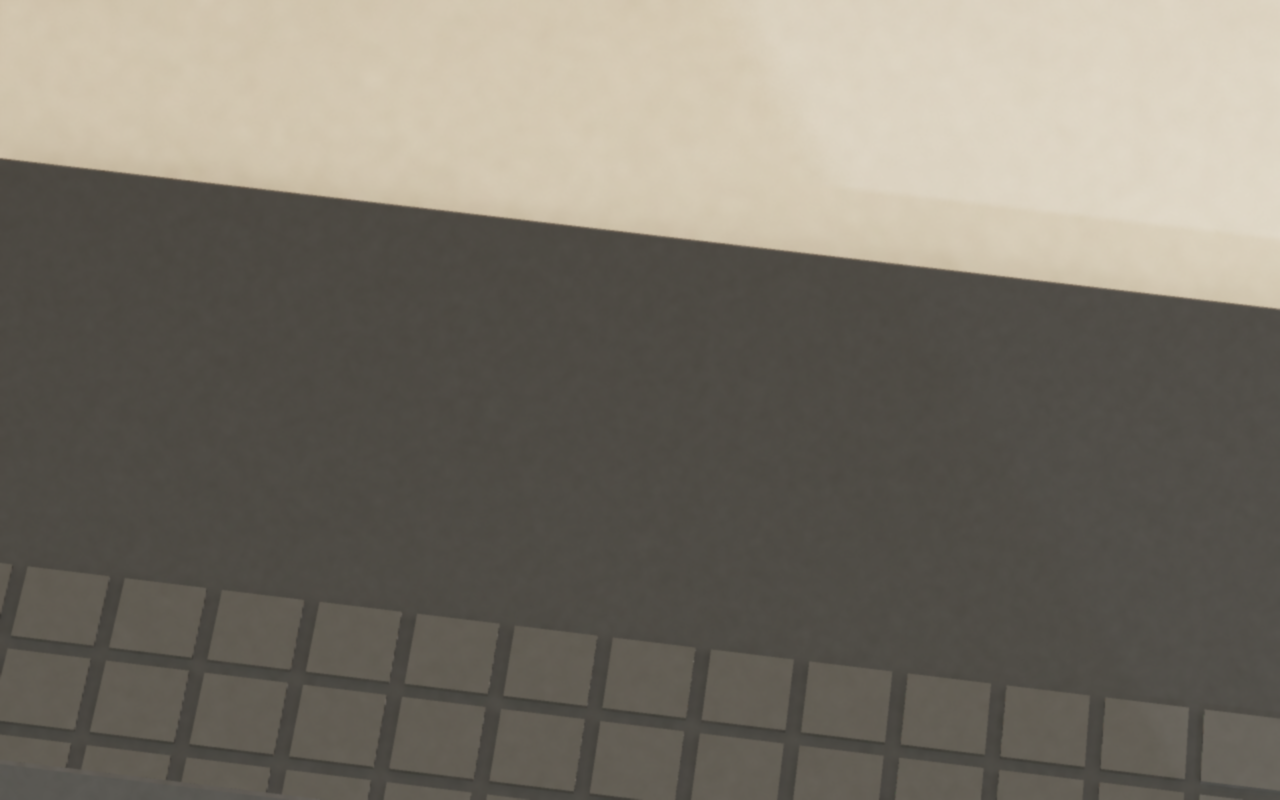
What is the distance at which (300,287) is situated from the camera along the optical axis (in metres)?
0.895

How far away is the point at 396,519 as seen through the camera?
863 millimetres

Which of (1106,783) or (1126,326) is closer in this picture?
(1106,783)

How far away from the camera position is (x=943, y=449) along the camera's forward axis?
878 mm

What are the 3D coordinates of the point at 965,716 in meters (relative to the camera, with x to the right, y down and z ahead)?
(0.062, 0.060, 0.840)

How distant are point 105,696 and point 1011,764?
172mm

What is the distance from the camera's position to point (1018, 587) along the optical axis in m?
0.859

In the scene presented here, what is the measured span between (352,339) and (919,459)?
11.7cm

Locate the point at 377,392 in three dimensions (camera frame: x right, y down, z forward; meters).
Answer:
(-0.052, -0.002, 0.881)

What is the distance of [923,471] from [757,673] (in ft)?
0.194

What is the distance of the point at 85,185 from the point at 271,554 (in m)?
0.100

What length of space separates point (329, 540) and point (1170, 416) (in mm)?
170

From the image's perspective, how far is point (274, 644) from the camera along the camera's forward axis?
0.844 metres

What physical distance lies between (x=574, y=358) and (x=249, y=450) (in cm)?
6.8

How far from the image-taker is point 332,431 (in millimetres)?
875

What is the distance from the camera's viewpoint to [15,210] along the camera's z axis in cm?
90.4

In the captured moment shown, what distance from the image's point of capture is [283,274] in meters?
0.897

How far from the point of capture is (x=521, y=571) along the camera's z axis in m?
0.857

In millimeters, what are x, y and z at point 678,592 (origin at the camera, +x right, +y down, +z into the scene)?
(7, 37, 855)
